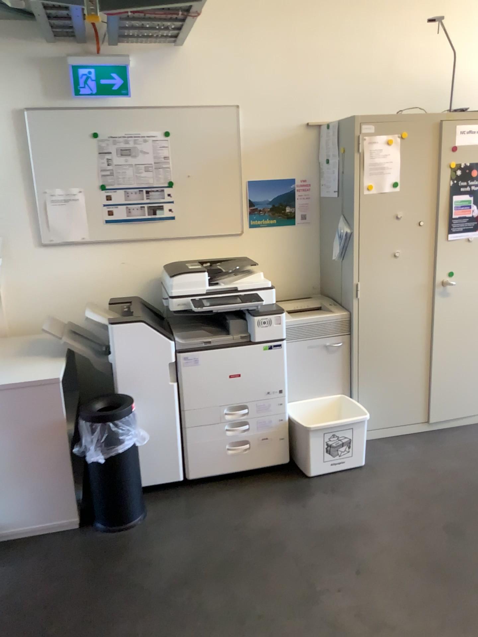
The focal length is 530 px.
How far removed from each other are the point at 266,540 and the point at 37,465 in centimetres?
111

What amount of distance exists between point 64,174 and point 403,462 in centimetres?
252

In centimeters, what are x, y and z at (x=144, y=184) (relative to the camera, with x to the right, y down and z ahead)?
(-55, -75, 311)

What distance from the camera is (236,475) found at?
2.90 m

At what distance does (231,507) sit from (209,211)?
1714 millimetres

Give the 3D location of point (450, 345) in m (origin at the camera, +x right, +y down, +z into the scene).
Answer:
(1.31, 0.21, 3.24)

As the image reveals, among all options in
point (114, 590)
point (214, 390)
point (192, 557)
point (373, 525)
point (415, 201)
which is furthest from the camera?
point (415, 201)

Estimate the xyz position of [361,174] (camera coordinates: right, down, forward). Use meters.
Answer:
(0.67, -0.74, 2.85)

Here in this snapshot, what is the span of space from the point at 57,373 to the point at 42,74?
1.64m

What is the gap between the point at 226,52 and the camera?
306 cm

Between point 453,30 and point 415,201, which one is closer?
point 415,201

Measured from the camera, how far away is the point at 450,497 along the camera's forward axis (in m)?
2.62

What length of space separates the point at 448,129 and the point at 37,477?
279 centimetres

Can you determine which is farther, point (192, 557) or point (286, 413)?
point (286, 413)

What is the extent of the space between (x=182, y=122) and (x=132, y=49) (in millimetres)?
457

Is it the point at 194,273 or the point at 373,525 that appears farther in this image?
the point at 194,273

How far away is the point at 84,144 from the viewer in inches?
117

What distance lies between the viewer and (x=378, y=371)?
3.19 meters

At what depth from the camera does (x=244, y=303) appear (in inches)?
110

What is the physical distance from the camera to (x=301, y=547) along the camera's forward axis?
2.32 meters

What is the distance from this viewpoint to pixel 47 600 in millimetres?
2100

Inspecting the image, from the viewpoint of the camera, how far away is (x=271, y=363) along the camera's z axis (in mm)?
2805

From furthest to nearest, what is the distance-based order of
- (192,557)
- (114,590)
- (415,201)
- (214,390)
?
(415,201) → (214,390) → (192,557) → (114,590)
